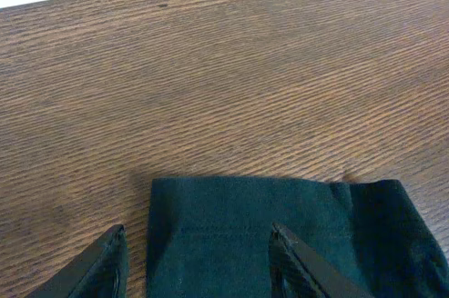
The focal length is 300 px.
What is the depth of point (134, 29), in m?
0.163
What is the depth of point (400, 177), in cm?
16.0
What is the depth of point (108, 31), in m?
0.160
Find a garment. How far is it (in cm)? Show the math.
Position in the image: (356, 221)
Edge pixels: (147, 237), (431, 236)
Apparent size = sqrt((431 - 147)^2 + (237 - 236)^2) = 284 px
Actual size ≈ 13.2 cm
Distance from the camera = focal length * actual size / apparent size = 300 * 13.2 / 284 = 13.9 cm
